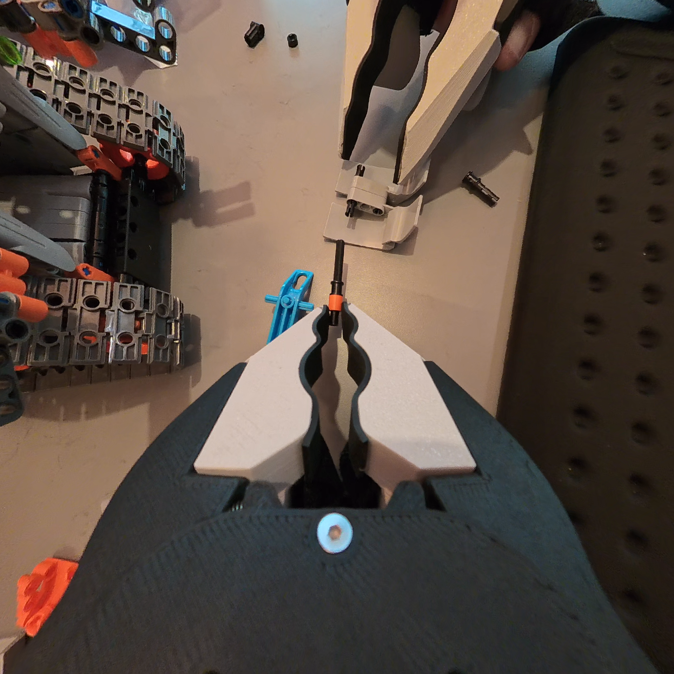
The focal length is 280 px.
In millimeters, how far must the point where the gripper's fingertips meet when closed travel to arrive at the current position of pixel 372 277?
34

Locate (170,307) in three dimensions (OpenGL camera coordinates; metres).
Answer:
(-0.086, 0.015, -0.146)

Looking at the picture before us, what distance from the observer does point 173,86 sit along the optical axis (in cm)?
21.3

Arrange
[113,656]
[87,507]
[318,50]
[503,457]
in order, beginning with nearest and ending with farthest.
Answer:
[113,656] → [503,457] → [87,507] → [318,50]

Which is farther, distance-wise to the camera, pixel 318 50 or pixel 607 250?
pixel 318 50

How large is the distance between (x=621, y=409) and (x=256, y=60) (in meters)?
0.31

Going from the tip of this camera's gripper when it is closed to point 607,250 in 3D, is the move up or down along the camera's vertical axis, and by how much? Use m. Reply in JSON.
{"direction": "up", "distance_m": 0.027}

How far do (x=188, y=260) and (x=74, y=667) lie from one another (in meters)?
0.18

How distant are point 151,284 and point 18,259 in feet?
0.23

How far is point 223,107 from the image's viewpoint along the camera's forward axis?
0.674 feet

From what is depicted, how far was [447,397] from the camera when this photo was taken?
0.266ft

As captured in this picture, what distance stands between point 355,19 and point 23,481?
0.30 metres

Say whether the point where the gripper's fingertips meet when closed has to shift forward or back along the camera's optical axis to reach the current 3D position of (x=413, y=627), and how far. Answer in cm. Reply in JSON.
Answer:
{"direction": "back", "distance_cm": 11.2}

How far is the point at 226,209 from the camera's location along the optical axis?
0.19 meters

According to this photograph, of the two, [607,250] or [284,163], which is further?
[284,163]

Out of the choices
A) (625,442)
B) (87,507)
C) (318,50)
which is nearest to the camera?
(625,442)

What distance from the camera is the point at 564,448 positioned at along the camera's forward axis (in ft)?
0.40

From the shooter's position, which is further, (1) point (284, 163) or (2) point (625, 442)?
(1) point (284, 163)

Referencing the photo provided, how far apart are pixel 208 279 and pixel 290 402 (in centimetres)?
13.1

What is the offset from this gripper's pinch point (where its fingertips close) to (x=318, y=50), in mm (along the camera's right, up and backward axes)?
(-14, 196, -57)

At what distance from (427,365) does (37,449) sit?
8.81 inches

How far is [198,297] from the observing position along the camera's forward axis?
176 millimetres

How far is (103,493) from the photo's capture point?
0.16 meters

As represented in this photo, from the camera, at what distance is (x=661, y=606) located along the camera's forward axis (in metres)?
0.11

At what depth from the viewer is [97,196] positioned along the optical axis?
14.7 cm

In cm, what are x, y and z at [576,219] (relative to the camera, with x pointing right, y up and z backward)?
(12.2, 6.0, -14.4)

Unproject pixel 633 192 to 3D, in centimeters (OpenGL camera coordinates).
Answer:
(15.0, 7.3, -14.3)
